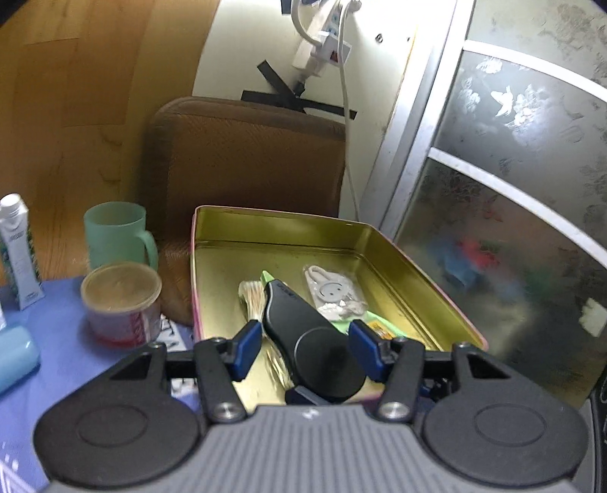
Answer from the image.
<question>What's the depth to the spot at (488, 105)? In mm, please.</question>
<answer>From the lens, the spot at (488, 105) is about 413 mm away.</answer>
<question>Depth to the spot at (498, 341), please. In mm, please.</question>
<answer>The depth of the spot at (498, 341) is 471 mm.</answer>
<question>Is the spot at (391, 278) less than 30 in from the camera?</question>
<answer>yes</answer>
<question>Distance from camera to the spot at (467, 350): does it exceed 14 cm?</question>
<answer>no</answer>
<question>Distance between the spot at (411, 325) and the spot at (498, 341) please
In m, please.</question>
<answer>As the crow flies, the spot at (411, 325) to the spot at (498, 341) is 0.261 m.</answer>
